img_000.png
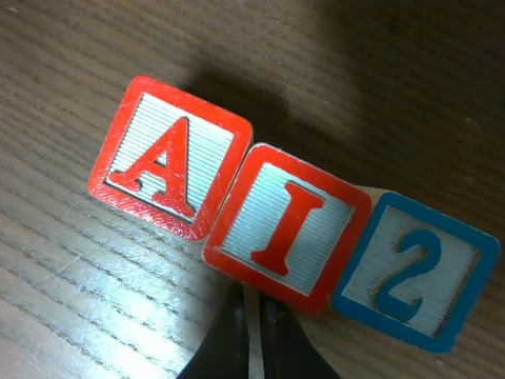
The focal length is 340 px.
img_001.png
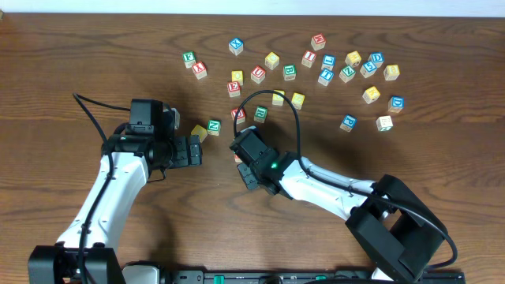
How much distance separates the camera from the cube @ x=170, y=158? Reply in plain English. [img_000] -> 0.075 metres.
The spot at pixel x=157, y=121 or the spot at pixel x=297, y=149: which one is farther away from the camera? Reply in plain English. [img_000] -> The spot at pixel x=297, y=149, I'd say.
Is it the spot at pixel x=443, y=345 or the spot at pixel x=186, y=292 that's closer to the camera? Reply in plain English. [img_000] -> It looks like the spot at pixel x=443, y=345 is nearer.
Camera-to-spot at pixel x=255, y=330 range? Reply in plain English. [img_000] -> I'd say 0.108 metres.
